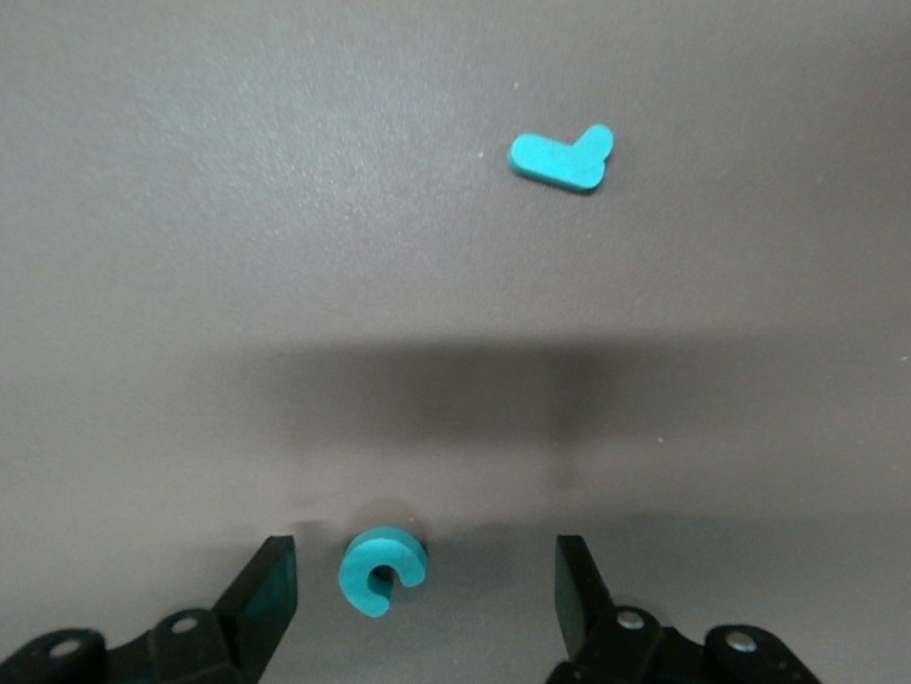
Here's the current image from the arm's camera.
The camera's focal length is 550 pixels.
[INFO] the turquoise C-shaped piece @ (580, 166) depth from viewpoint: 5.7 inches.
